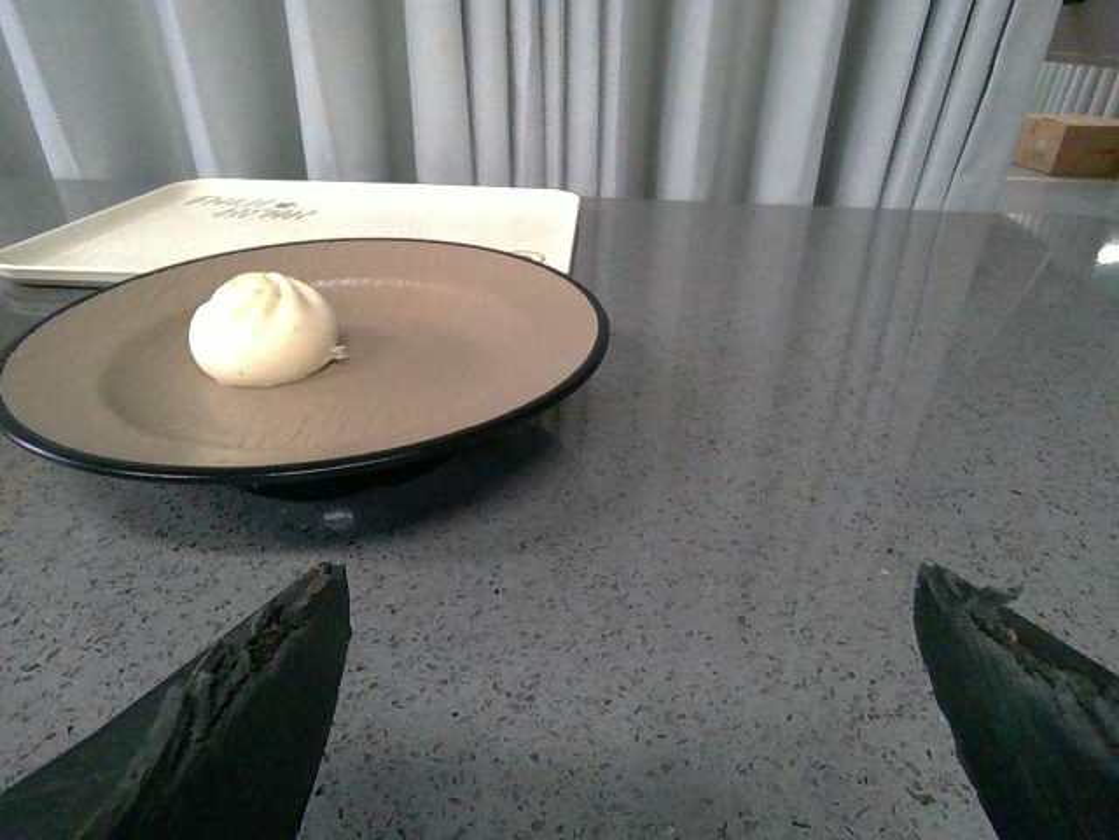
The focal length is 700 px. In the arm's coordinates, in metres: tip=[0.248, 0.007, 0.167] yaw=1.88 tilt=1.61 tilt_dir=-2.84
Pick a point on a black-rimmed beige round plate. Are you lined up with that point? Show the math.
Black-rimmed beige round plate: pixel (439, 350)
Going straight down, the gripper lands: below the picture
Offset right in the picture ≈ -0.064 m
Offset up in the picture ≈ 0.218 m
Picture right, in the arm's axes = (cos(yaw), sin(yaw)) = (cos(1.88), sin(1.88)) = (-0.304, 0.953)
Picture up, in the arm's axes = (-sin(yaw), cos(yaw)) = (-0.953, -0.304)
Move = offset right × picture right + offset up × picture up = -0.064 × (-0.304, 0.953) + 0.218 × (-0.953, -0.304) = (-0.188, -0.127) m
New position = tip + move = (0.248, 0.007) + (-0.188, -0.127) = (0.060, -0.120) m
Distance to move = √((-0.188)² + (-0.127)²) = 0.227 m
Lined up (within 0.02 m)? 0.227 ≥ 0.02, so no
